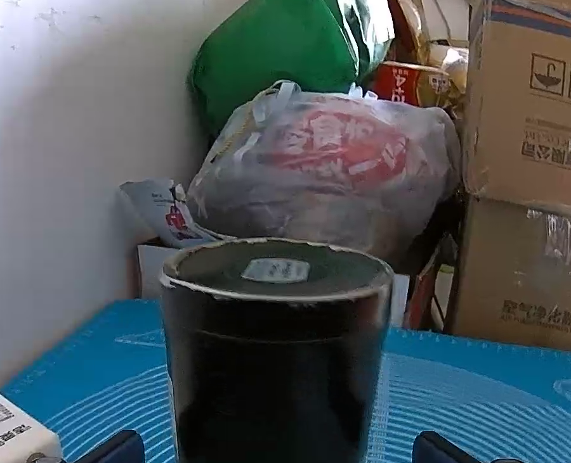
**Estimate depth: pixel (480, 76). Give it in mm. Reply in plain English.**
It's 454 mm away.

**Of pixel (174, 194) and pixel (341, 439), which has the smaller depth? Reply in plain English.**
Pixel (341, 439) is nearer.

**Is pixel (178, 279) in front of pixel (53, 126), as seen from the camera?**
yep

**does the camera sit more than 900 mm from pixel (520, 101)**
nope

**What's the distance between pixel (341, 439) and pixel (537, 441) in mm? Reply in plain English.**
Best guess: 326 mm.

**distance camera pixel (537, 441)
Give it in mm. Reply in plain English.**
Roughly 336 mm.

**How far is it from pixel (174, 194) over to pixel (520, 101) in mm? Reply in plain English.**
Close to 386 mm.

